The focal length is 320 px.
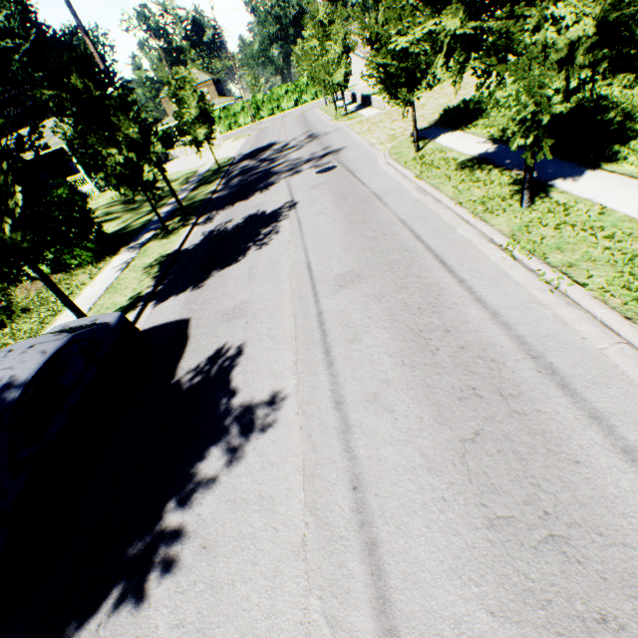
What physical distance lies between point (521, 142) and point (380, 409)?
16.6 ft

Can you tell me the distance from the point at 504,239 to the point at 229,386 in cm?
597

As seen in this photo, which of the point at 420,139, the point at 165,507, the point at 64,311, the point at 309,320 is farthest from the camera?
the point at 420,139

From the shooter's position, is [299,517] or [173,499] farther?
[173,499]

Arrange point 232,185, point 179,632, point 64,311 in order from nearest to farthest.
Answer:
point 179,632, point 64,311, point 232,185

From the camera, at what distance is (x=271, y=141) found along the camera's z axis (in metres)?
29.0

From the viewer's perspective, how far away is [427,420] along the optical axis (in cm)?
400

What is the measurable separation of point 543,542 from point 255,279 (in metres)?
7.31

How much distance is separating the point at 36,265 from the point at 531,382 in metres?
9.97

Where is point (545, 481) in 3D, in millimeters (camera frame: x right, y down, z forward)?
(2238, 1609, 3148)

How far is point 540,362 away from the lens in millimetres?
4172

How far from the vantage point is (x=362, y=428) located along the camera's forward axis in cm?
417

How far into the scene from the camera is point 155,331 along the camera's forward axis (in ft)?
25.6

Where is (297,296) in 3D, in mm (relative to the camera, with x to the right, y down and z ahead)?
(-479, -502, 7137)

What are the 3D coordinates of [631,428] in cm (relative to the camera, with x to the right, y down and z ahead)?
(323, 113, 330)

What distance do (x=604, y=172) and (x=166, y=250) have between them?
43.7ft

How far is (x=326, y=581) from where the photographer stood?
119 inches

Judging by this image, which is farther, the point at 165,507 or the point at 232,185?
the point at 232,185

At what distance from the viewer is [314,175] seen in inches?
586

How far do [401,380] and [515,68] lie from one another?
18.4 feet

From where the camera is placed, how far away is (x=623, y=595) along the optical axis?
2445 mm

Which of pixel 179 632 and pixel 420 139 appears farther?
pixel 420 139

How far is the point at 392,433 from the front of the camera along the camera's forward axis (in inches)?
157
